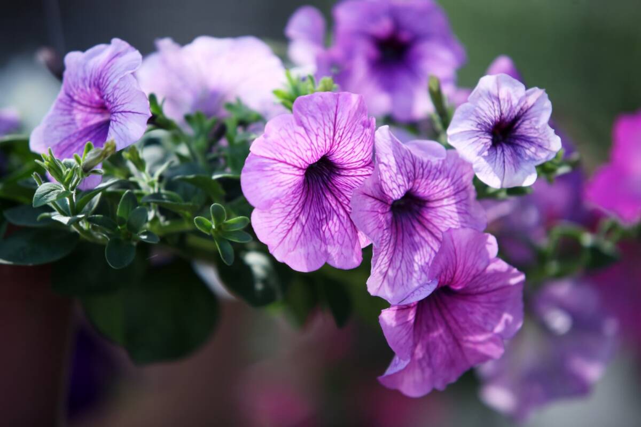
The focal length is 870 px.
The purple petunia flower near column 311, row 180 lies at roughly 29.8 cm from the camera.
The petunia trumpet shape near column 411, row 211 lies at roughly 31.0 cm from the camera.
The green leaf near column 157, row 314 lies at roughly 36.8 cm from the camera.
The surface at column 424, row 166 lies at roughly 29.8 cm from the camera.
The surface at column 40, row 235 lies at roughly 32.6 cm from the camera.
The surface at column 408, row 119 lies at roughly 38.0 cm from the camera.
